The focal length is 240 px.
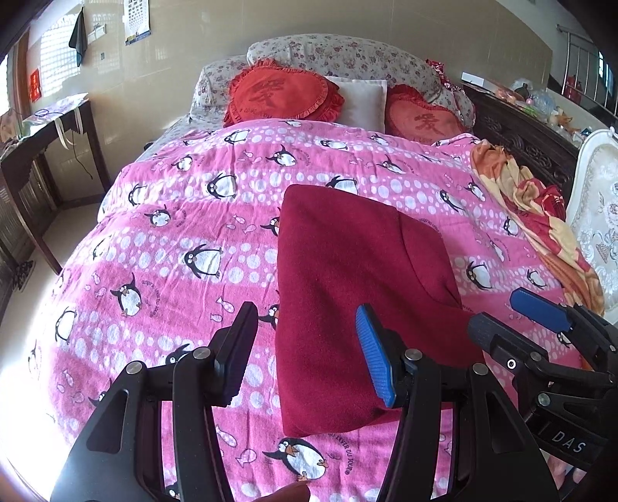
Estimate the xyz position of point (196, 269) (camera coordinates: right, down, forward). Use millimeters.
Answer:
(-136, 21, 274)

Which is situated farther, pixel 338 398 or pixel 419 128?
pixel 419 128

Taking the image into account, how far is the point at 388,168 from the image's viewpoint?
378mm

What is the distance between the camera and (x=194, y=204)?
0.342 metres

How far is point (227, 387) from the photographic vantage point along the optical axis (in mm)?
68

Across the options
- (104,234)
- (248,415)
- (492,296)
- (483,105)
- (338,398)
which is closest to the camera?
(338,398)

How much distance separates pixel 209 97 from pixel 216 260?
0.873m

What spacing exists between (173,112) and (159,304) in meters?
1.359

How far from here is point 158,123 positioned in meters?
1.093

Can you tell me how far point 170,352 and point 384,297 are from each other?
21.7 cm

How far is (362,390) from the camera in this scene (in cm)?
14.0

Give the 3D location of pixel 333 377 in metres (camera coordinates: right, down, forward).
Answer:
(0.020, 0.087, 0.150)

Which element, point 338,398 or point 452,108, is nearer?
point 338,398

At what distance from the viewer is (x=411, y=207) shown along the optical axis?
0.343 metres

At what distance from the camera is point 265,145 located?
1.302 feet

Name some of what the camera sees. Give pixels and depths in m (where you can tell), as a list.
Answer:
- white chair [595, 216]
- pink penguin quilt [162, 232]: 0.295 m
- dark red fleece garment [359, 278]: 0.205 m
- white pillow [363, 102]: 0.739 m

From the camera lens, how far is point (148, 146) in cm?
118.2

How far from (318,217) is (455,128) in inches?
37.40
